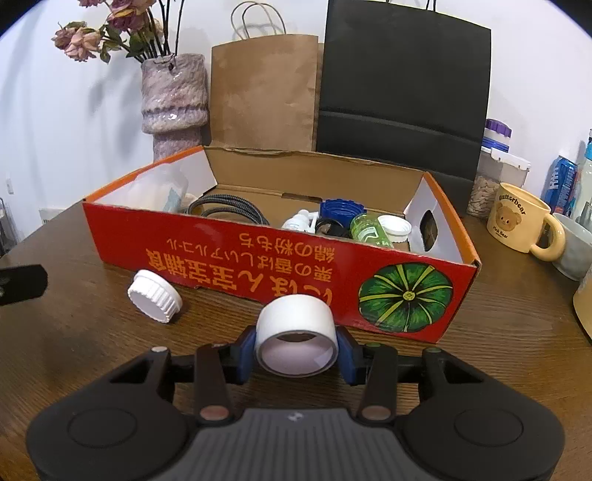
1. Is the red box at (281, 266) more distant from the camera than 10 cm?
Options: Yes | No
Yes
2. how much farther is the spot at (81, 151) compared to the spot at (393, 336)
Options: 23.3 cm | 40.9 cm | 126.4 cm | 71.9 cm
40.9 cm
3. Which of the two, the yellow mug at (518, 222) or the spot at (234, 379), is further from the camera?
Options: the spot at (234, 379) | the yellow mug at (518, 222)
the yellow mug at (518, 222)
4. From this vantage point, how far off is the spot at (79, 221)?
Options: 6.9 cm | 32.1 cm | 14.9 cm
32.1 cm
